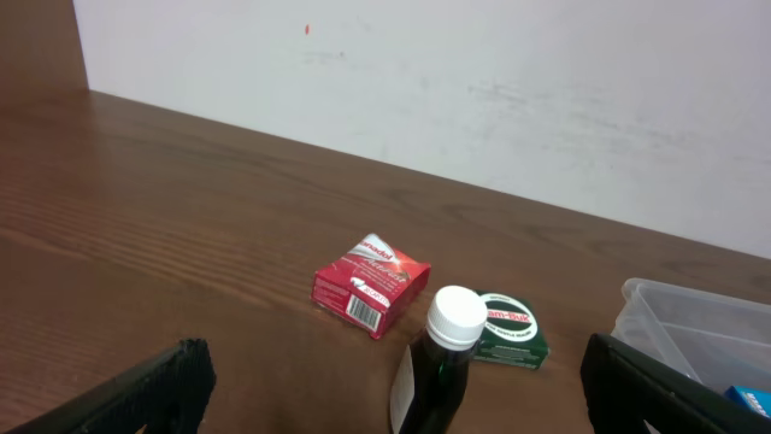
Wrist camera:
Q: To drag the green packet located at (508, 330) toward the middle of the image, which side of it do you hold, left or right? Format: JSON
A: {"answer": "left"}
Q: Along the image's horizontal, which way should someone push the red packet located at (370, 281) to move it toward the green packet located at (508, 330), left or right? Format: JSON
A: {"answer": "right"}
